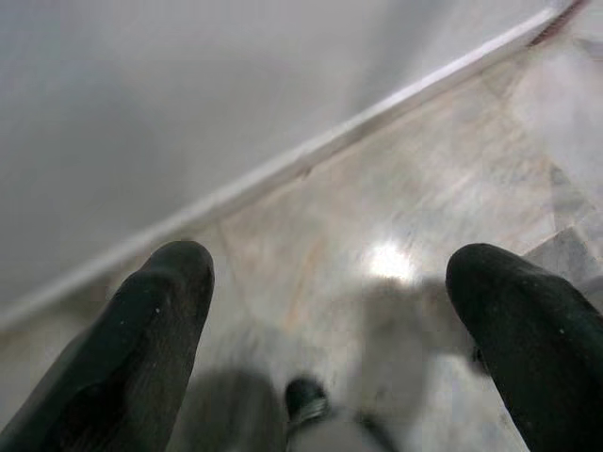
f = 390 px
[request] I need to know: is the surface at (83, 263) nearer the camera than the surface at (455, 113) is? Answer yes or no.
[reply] Yes
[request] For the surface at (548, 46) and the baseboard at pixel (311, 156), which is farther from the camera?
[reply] surface at (548, 46)
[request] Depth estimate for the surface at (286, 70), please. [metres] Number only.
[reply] 0.353
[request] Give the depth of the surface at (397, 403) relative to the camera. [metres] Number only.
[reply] 0.622
